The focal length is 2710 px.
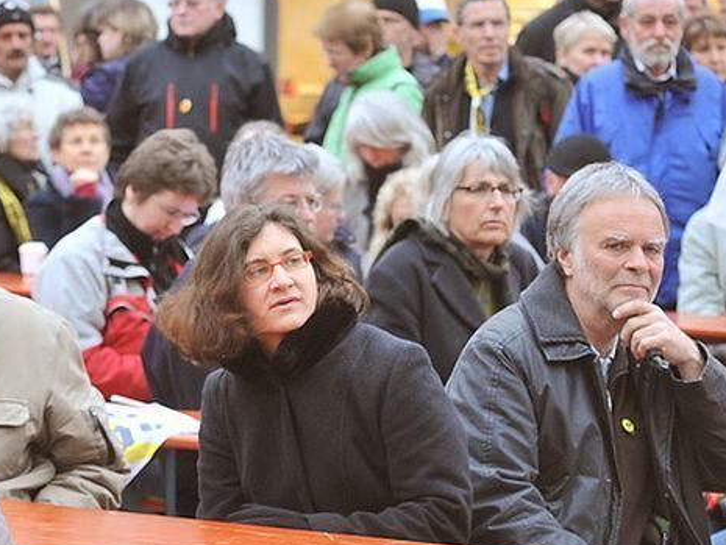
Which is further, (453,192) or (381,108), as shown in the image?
(381,108)

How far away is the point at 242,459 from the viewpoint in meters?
6.43

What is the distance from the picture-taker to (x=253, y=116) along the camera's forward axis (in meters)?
13.2

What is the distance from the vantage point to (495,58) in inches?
466

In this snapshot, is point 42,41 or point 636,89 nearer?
point 636,89

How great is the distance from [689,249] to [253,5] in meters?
10.6

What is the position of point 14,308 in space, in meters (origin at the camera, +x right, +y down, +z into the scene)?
(-0.90, 0.09, 6.96)

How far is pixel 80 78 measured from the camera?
14331mm

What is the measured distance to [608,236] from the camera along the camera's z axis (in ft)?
21.5

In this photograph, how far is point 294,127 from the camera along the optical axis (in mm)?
21437

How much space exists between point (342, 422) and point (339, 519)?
0.22 metres

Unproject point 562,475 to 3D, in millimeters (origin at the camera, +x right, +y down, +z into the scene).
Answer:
(478, 486, 6521)

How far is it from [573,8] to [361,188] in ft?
9.68

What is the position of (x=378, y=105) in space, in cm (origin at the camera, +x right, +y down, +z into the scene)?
(6, -65, 1055)

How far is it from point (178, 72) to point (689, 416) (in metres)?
6.75

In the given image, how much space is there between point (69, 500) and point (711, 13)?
7295mm

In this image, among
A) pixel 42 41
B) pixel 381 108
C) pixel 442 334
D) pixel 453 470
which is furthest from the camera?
pixel 42 41

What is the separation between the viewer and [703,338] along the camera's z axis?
10.2 meters

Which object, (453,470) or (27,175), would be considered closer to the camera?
(453,470)

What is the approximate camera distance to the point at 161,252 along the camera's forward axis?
8807 mm

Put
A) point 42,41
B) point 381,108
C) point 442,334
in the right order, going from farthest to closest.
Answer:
1. point 42,41
2. point 381,108
3. point 442,334

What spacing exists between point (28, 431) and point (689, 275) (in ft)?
15.5

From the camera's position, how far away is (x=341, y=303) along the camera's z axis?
631 centimetres
